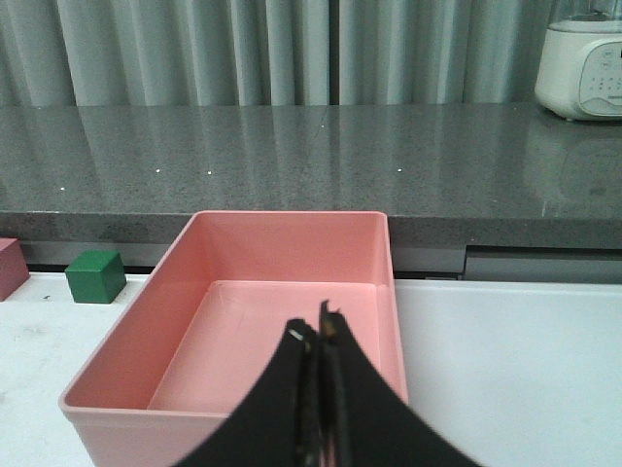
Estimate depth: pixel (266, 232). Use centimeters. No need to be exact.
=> 60 centimeters.
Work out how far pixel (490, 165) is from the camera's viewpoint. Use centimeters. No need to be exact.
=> 75 centimeters.
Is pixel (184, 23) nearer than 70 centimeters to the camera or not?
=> No.
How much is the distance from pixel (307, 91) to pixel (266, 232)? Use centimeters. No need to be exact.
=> 69 centimeters.
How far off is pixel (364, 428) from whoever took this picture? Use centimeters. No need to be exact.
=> 7 centimeters.
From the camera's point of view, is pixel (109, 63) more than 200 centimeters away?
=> No.
